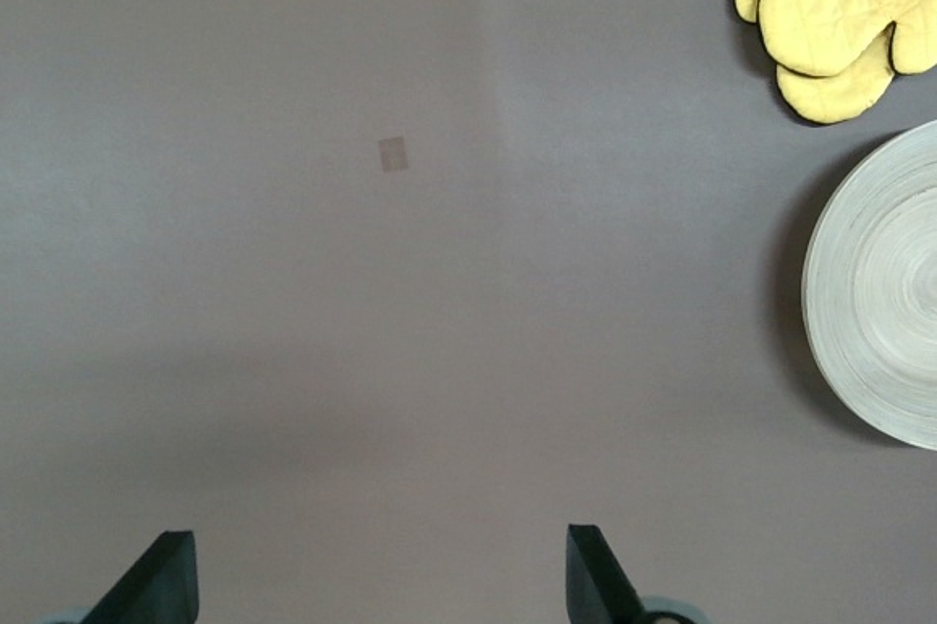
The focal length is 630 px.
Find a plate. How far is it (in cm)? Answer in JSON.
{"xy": [869, 267], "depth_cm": 56.5}
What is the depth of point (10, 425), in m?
0.61
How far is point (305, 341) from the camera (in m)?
0.59
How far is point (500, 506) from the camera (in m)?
0.61
